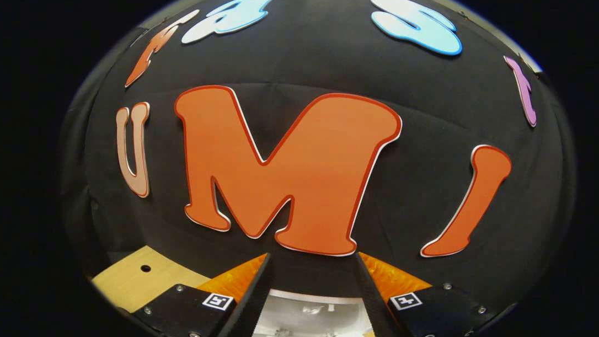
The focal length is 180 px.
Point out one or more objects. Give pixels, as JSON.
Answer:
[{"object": "table", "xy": [129, 280]}]

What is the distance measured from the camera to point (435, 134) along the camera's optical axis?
195mm

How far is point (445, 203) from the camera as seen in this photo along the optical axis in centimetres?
22.0

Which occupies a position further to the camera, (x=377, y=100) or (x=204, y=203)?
(x=204, y=203)

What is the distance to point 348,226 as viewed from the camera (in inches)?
9.81

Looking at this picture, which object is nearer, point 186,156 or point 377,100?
point 377,100

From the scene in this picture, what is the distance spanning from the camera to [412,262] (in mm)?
266

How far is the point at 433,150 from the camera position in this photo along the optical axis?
202 mm

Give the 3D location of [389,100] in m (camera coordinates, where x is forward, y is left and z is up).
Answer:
(0.196, -0.116, 0.105)

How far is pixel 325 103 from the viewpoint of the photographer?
0.208 meters

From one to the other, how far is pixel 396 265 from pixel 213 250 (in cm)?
41.5

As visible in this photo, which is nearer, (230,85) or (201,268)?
(230,85)

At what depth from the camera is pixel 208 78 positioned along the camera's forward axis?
0.223 m

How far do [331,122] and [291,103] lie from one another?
6.0 cm

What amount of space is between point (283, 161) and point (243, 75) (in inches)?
6.33

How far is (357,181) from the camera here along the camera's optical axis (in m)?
0.226

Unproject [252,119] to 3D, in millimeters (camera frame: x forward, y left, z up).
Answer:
(230, 65, 76)

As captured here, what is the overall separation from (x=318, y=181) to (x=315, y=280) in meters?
0.271
